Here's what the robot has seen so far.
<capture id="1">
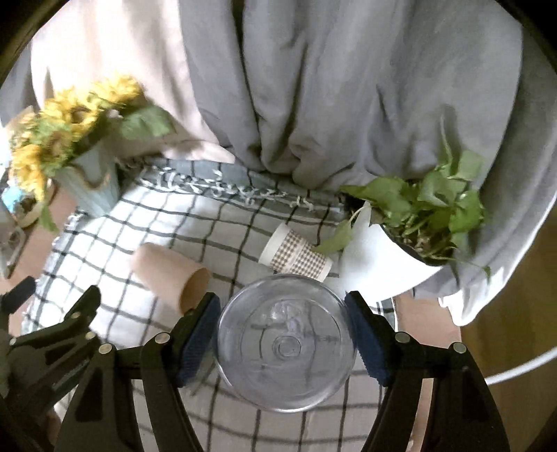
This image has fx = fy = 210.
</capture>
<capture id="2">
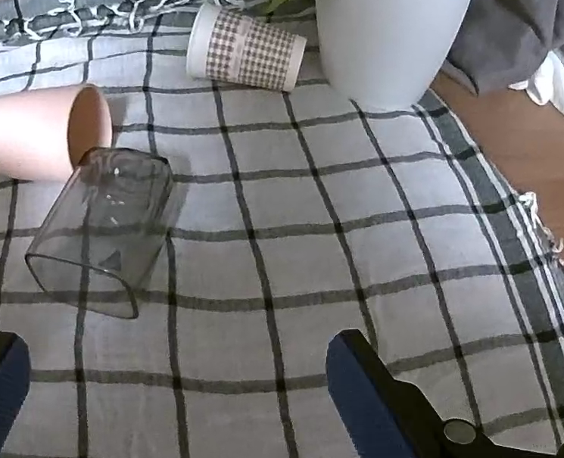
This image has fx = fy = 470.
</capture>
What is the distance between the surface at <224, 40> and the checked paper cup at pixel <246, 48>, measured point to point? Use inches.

about 0.8 inches

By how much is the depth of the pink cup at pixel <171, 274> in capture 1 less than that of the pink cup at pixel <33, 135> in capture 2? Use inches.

2.0 inches

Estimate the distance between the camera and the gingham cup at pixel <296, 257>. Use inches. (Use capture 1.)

about 10.9 inches

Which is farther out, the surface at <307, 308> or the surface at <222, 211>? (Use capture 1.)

the surface at <222, 211>

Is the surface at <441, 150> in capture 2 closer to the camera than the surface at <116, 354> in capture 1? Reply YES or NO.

NO

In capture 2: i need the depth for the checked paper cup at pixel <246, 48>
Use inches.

about 14.2 inches

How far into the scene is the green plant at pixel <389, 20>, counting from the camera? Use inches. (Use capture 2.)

about 12.7 inches

